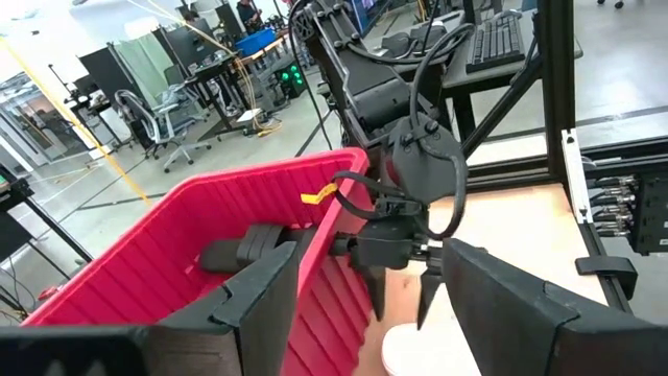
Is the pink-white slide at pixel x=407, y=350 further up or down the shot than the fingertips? down
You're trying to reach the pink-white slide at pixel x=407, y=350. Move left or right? right
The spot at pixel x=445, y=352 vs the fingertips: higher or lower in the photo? lower
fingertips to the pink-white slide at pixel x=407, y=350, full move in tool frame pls 7.8cm right, 27.6cm down, 23.2cm forward
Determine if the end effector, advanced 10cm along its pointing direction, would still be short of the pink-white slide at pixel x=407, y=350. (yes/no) yes
